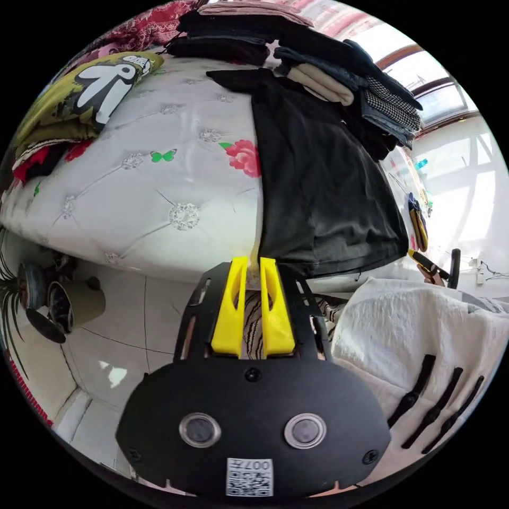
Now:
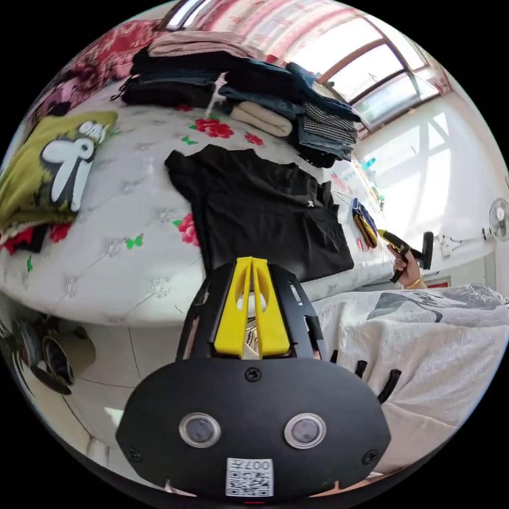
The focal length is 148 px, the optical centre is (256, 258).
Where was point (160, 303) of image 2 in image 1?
[180, 238]
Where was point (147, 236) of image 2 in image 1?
[182, 152]
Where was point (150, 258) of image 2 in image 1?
[179, 176]
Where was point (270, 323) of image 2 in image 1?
moved
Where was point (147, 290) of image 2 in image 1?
[164, 216]
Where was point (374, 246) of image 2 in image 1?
[423, 248]
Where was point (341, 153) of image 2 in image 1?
[403, 138]
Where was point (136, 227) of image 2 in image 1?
[170, 143]
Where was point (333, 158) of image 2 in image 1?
[394, 142]
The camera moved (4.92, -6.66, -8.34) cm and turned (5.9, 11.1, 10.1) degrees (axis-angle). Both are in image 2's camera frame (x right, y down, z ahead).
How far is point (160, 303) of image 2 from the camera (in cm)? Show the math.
In image 1: (180, 238)
Lens distortion: too large to triangulate
Estimated depth ≈ 21.5 cm
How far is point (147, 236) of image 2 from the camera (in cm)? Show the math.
In image 1: (182, 152)
Lens distortion: too large to triangulate
Estimated depth ≈ 23.2 cm
